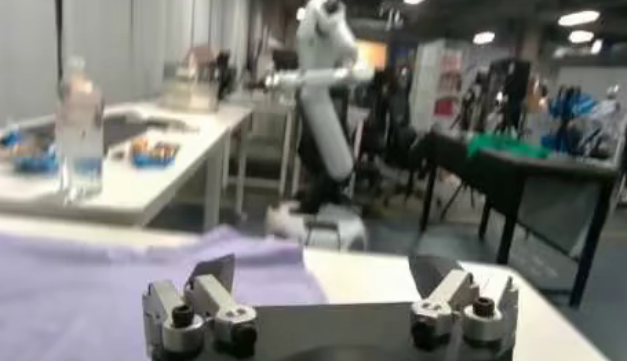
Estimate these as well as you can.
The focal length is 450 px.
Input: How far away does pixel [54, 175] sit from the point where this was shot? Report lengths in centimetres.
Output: About 76.9 cm.
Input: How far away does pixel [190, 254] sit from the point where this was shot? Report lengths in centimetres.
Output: About 55.8 cm.
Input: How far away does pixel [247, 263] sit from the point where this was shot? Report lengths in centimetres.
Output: About 55.3 cm.
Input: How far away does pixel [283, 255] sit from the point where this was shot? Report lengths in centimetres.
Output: About 57.8 cm.
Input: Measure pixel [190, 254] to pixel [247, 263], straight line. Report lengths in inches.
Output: About 2.8 in.
